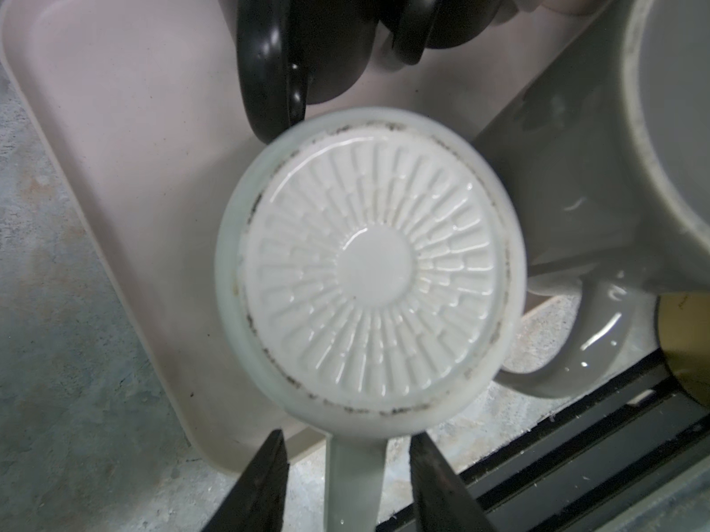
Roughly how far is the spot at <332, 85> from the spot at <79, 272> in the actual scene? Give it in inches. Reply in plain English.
I'd say 6.5 inches.
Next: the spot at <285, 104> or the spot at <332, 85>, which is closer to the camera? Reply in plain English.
That's the spot at <285, 104>.
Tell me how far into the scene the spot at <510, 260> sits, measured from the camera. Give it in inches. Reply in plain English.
3.3 inches from the camera.
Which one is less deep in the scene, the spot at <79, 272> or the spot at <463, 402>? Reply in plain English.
Going with the spot at <463, 402>.
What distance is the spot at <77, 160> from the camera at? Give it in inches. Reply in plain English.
I'd estimate 6.2 inches.
